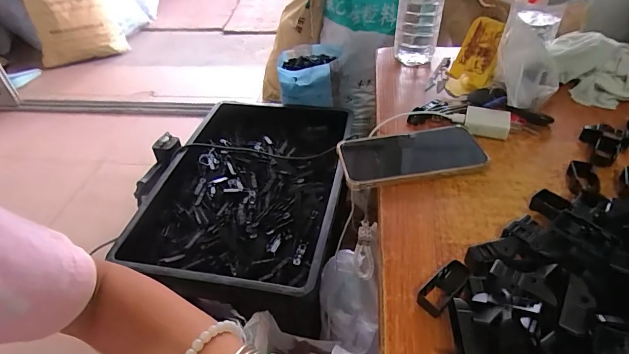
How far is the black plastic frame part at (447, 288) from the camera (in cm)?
32.9
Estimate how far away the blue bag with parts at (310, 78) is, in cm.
114.5
